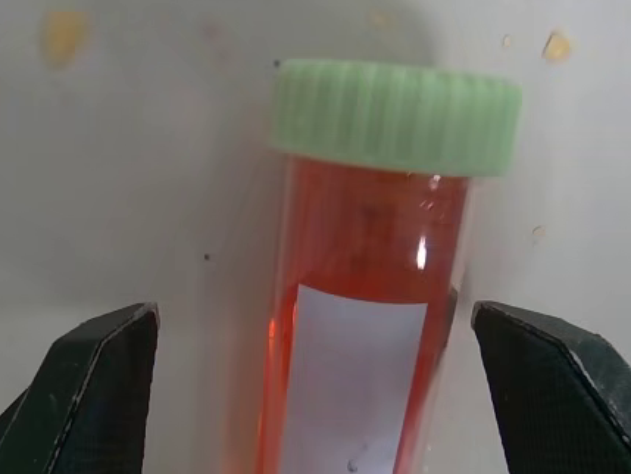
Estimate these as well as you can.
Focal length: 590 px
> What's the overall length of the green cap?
Roughly 35 mm
